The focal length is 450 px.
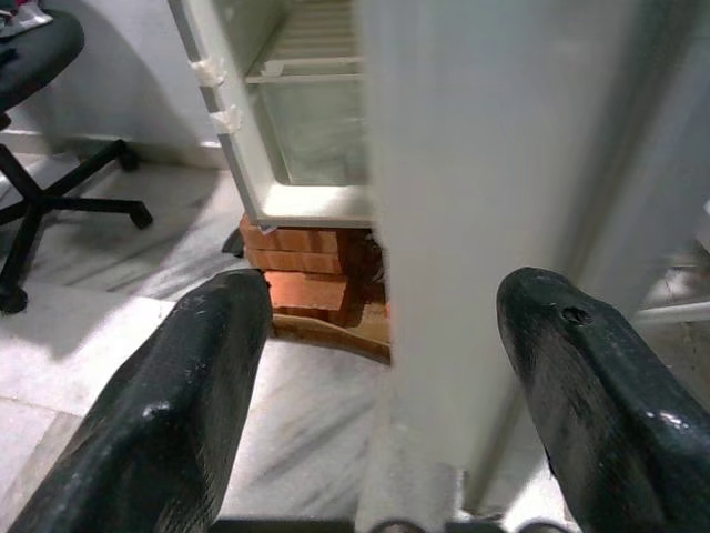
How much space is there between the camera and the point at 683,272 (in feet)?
2.951

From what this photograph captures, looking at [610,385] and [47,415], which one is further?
[47,415]

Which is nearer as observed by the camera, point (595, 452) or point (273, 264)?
point (595, 452)

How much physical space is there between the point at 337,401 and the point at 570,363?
81.0 centimetres

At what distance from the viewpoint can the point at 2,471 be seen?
82.1cm

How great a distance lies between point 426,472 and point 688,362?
52.9cm

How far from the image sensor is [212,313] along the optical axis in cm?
7.2

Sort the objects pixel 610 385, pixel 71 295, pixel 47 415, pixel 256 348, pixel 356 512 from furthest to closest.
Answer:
1. pixel 71 295
2. pixel 47 415
3. pixel 356 512
4. pixel 256 348
5. pixel 610 385

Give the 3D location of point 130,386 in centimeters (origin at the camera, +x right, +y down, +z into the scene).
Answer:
(-3.0, 1.6, 5.9)

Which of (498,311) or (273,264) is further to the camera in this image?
(273,264)

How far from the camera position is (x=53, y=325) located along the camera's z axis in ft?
3.351

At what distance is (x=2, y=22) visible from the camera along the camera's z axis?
0.905 metres

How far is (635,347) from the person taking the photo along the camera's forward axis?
0.065 m

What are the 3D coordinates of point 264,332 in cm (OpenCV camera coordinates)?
(-2.1, 1.5, 10.0)

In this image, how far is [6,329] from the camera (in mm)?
1034

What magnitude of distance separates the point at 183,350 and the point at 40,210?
4.569 feet

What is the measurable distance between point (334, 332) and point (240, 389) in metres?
0.818

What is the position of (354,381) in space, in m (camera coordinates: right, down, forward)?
(-0.005, 0.222, 0.860)

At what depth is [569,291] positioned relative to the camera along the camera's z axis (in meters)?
0.082

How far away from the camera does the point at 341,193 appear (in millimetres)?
850

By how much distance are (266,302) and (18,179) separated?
136.0 cm

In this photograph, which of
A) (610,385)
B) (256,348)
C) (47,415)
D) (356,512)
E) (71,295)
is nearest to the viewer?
(610,385)

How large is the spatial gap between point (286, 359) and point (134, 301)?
0.415 m
